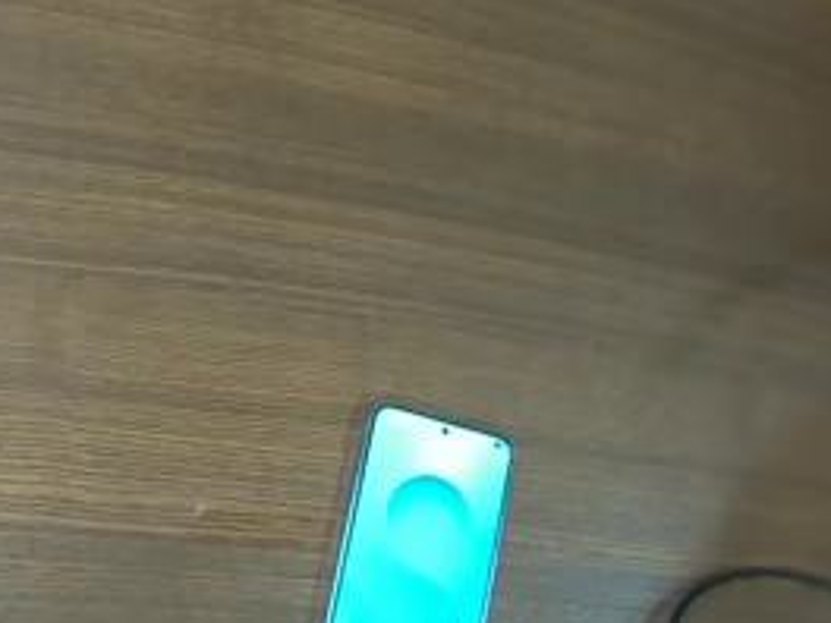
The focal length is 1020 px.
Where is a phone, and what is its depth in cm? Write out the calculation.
Pixel: (429, 508)
Endpoints: (338, 571), (489, 601)
Span in the image = √((489 - 338)² + (601 - 571)²) = 154 px
Physical span ≈ 7.0 cm
Distance = focal length × physical span / span in the image = 1020 × 7.0 / 154 = 46.4 cm
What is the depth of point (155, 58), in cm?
44.9
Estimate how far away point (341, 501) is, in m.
0.444
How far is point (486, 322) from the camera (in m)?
0.477
